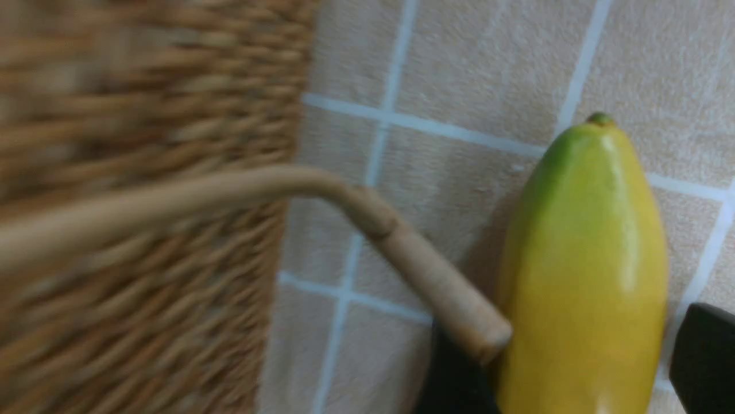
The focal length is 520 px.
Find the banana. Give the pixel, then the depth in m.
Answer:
[580,276], 0.098 m

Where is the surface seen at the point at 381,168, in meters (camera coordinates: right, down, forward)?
(0.003, -0.012, 0.133)

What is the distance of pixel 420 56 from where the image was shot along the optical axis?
125 millimetres

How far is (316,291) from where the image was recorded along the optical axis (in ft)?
0.476

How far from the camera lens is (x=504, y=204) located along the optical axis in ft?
0.421

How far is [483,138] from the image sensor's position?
4.95 inches

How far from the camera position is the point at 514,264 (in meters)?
0.107

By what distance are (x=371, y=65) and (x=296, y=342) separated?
0.080m

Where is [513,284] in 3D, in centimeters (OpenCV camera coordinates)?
(2.9, 1.4, 10.5)

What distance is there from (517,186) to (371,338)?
0.058m

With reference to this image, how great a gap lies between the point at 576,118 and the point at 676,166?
24 mm

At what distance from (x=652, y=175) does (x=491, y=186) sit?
0.117ft

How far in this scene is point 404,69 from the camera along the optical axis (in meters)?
0.127

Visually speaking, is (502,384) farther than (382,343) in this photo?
No

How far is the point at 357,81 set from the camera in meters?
0.130

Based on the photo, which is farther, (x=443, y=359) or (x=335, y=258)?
(x=335, y=258)

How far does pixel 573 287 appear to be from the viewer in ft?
0.323
